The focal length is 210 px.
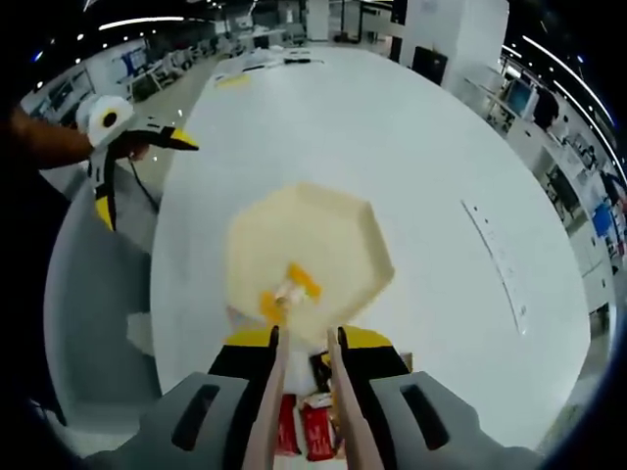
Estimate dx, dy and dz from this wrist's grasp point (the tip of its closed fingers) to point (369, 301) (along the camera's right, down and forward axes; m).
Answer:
(0.055, 0.016, 0.090)

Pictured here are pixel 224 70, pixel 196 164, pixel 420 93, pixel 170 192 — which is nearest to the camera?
pixel 170 192

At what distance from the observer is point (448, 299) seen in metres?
0.242

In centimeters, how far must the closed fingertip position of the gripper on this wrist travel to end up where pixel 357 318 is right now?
12.7

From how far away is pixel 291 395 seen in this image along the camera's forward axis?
187 mm

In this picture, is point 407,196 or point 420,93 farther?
point 420,93

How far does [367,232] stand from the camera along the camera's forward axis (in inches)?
10.93

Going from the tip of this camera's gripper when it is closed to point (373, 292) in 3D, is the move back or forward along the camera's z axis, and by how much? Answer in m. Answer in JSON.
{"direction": "forward", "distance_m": 0.106}

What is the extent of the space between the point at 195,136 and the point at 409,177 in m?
0.527

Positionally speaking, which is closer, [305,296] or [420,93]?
[305,296]

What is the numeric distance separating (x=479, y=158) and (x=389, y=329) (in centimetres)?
54.8

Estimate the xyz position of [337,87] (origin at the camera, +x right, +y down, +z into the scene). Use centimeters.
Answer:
(9.4, -52.0, 58.3)

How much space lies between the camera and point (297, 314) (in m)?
0.232

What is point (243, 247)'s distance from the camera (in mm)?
274

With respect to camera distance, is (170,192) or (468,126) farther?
(468,126)

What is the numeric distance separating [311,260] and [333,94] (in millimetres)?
564

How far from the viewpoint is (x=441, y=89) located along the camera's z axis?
2.357 feet

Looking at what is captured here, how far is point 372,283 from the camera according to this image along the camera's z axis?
24.8cm

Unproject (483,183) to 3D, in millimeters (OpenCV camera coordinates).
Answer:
(421, -130, 363)

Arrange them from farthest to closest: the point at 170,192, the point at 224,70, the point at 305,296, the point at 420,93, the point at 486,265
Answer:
the point at 224,70
the point at 420,93
the point at 170,192
the point at 486,265
the point at 305,296

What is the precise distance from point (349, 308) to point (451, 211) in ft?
0.873

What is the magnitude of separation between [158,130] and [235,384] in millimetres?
327

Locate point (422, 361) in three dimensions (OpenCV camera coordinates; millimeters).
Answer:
(144, 160, 203)

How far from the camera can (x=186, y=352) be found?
0.685 ft

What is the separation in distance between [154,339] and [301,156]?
1.341 ft

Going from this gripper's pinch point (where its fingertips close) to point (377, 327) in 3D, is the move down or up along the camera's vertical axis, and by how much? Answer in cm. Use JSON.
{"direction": "down", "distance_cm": 5.7}

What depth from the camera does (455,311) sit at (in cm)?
23.2
